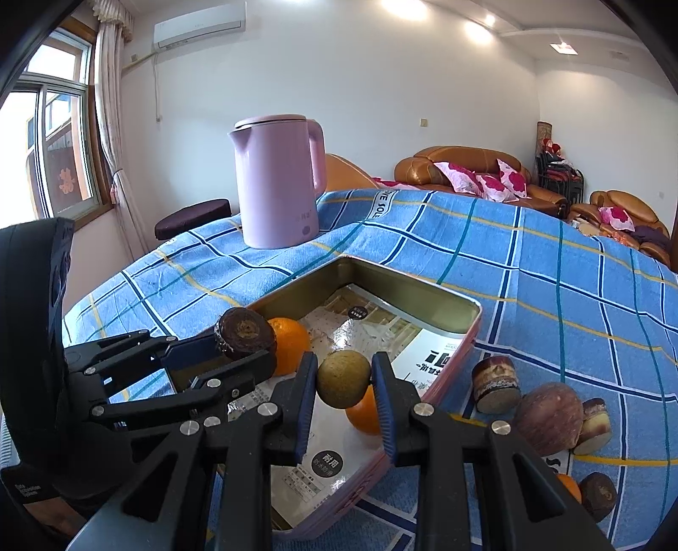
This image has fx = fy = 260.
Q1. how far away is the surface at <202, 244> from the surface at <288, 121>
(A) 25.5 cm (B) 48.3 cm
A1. A

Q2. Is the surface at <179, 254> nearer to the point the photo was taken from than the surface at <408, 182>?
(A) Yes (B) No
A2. A

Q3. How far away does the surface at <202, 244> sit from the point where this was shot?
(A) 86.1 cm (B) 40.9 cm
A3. B

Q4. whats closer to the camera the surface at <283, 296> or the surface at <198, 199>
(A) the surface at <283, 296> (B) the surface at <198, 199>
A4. A

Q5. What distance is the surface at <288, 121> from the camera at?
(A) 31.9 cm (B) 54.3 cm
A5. A

